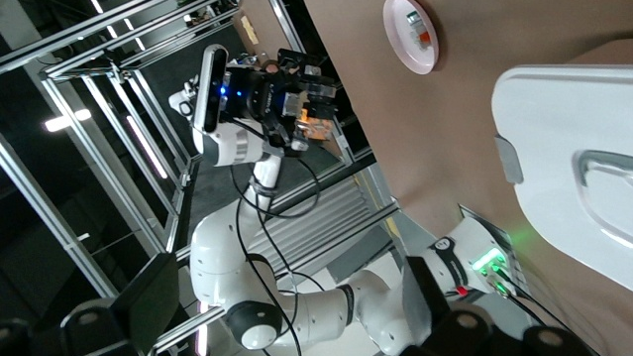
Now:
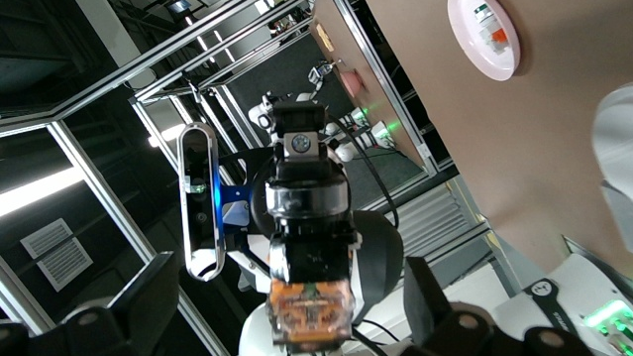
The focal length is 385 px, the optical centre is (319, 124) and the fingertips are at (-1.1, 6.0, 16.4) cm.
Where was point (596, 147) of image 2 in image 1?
[493, 112]
